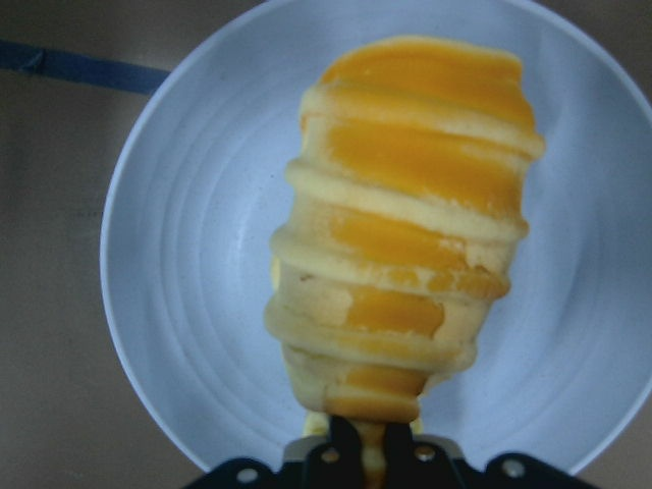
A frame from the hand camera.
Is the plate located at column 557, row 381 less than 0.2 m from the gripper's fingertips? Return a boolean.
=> true
